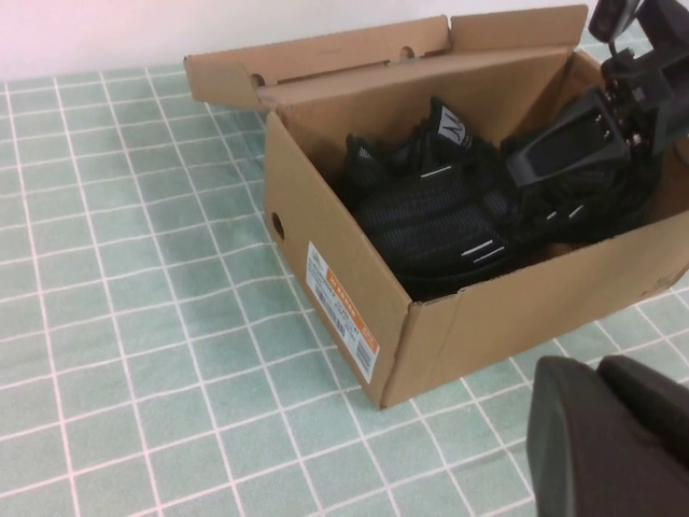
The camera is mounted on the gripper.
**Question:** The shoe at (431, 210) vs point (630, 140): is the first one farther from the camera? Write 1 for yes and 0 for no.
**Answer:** 1

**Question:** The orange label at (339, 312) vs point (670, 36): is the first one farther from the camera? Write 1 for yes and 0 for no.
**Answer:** 1

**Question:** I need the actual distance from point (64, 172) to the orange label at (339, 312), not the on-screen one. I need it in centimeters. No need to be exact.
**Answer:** Roughly 30 cm.

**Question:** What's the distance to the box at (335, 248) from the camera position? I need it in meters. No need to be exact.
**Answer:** Roughly 0.45 m.

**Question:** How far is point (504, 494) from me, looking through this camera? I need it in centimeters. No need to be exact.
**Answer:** Roughly 44 cm.

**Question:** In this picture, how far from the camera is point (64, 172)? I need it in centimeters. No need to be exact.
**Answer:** Roughly 60 cm.

